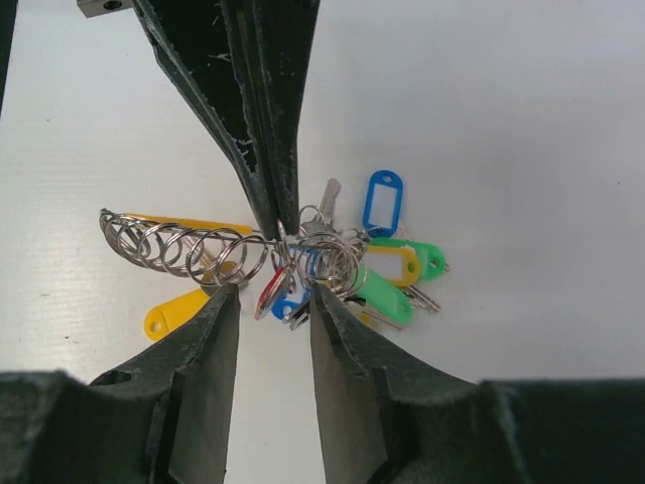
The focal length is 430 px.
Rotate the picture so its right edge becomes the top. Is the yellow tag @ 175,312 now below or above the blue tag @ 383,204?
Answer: Below.
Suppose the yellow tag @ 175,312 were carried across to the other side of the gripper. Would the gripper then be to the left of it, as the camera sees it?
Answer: Yes.
